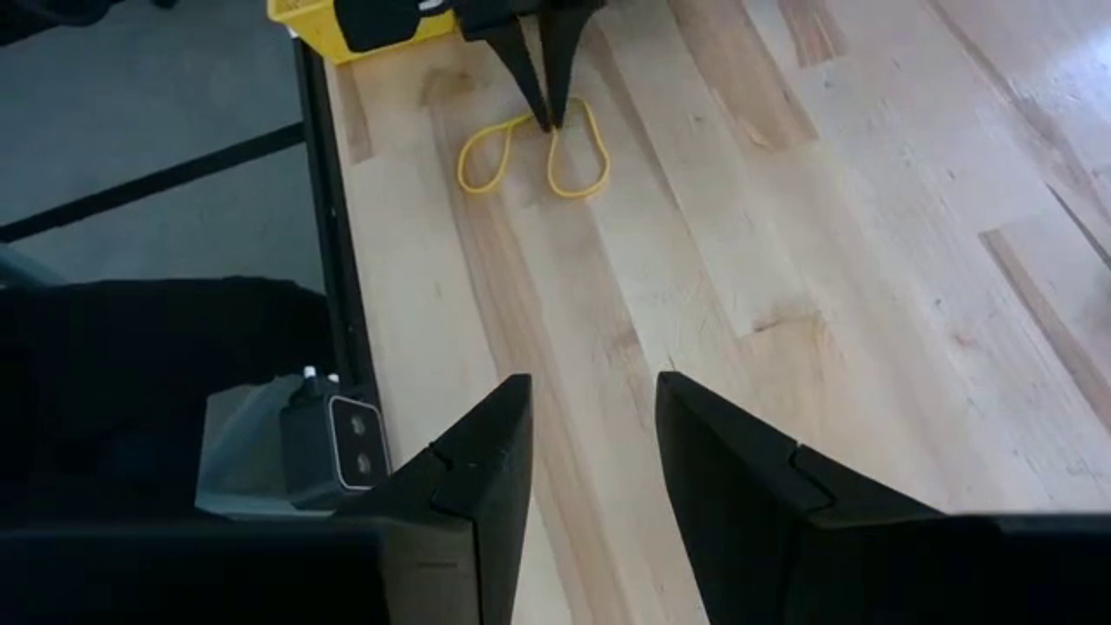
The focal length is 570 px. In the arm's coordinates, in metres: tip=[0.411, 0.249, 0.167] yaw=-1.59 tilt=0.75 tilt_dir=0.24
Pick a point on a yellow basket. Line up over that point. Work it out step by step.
Yellow basket: at (322, 26)
Where the gripper would land: (660, 473)
Error right in the image: about -0.187 m
Error up in the image: about 0.266 m
Image right, in the arm's axes = (cos(yaw), sin(yaw)) = (cos(-1.59), sin(-1.59)) = (-0.019, -1.000)
Image up, in the arm's axes = (-sin(yaw), cos(yaw)) = (1.000, -0.019)
Move = error right * image right + error up * image up = -0.187 * (-0.019, -1.000) + 0.266 * (1.000, -0.019) = (0.270, 0.182) m
Goal = tip + move = (0.411, 0.249) + (0.270, 0.182) = (0.681, 0.431) m
Distance to move = sqrt(0.270^2 + 0.182^2) = 0.326 m
Lined up already (within 0.02 m)? 0.326 >= 0.02, so no
